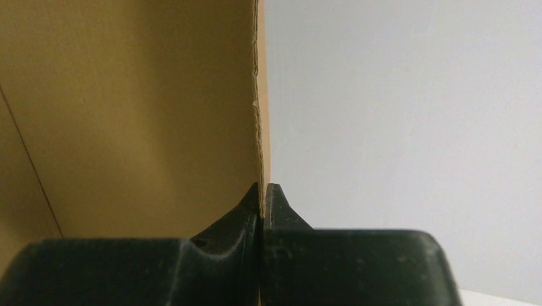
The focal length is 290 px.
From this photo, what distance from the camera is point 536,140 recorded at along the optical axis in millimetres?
383

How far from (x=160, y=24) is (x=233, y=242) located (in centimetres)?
14.8

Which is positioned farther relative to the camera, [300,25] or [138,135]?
[300,25]

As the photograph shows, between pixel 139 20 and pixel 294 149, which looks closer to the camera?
pixel 139 20

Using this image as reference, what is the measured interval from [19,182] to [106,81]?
107 millimetres

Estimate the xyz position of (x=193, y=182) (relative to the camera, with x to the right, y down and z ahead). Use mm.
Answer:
(-53, 21, 202)

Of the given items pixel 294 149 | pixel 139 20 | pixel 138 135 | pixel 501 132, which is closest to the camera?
pixel 139 20

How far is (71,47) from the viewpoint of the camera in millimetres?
179

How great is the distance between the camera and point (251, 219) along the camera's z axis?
9.4 centimetres

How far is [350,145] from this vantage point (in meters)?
0.467

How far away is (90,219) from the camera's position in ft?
0.732

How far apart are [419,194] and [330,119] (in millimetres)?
196

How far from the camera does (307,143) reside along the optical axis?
490 millimetres

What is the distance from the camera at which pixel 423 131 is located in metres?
0.420

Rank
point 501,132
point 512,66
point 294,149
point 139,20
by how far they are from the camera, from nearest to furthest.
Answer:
point 139,20, point 512,66, point 501,132, point 294,149

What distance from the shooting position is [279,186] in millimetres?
137

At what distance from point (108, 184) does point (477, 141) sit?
1.500 ft

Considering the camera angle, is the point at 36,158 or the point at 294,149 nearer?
the point at 36,158

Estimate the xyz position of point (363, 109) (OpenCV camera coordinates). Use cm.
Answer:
(13.8, -6.5, 43.0)

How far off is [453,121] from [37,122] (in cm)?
46.2

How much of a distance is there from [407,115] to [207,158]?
1.086ft

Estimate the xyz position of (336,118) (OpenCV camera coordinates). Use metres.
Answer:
(0.102, -0.054, 0.451)

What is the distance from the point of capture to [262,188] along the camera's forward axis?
0.128 metres
